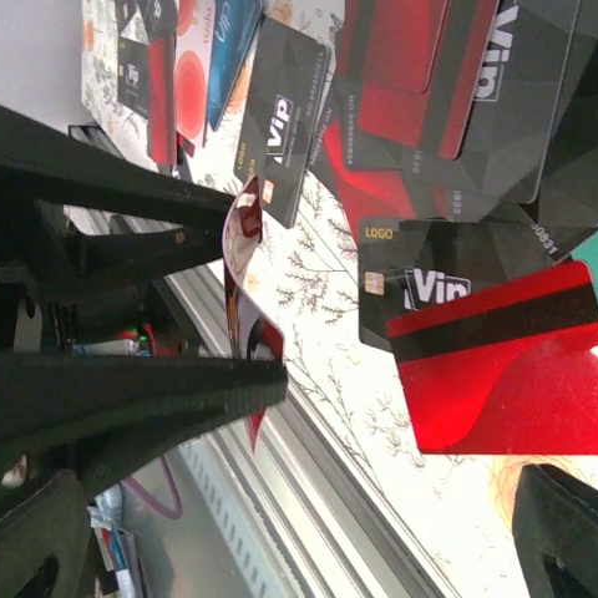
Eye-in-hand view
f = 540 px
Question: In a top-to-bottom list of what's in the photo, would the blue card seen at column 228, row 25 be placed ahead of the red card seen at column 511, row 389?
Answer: yes

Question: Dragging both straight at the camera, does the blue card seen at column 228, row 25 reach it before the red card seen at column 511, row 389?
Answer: no

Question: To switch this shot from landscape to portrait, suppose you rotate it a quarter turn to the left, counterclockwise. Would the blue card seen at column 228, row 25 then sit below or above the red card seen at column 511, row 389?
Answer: below

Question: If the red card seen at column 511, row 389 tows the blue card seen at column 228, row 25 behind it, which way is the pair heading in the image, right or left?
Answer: right

